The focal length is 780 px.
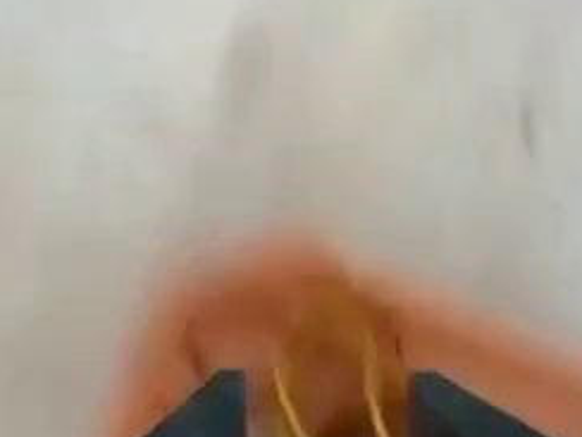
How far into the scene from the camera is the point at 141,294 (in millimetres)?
230

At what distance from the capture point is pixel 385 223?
0.239 m

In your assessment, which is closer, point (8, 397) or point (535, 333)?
point (8, 397)

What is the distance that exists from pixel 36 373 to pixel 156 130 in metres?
0.082

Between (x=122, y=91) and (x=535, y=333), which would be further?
(x=535, y=333)

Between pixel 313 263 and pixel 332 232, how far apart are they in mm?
11

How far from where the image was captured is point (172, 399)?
9.13 inches

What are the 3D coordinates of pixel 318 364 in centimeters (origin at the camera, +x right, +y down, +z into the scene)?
(0.8, 4.4, 23.2)

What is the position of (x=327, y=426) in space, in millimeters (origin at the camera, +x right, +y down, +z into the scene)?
(10, 61, 224)

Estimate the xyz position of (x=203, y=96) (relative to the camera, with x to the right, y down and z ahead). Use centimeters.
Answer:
(-2.6, -3.6, 23.0)

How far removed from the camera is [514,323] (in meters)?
0.246

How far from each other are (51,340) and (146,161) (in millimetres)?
61

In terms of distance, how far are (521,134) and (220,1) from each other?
0.325 ft

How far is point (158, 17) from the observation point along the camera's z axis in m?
0.227

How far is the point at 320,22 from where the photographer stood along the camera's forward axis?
23.3 cm

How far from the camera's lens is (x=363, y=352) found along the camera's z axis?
23.2cm

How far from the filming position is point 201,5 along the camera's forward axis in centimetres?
22.9

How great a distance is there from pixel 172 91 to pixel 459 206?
0.093 metres

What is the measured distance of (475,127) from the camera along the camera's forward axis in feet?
0.790

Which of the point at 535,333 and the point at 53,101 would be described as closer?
the point at 53,101

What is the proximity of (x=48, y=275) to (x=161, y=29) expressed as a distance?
0.080 metres
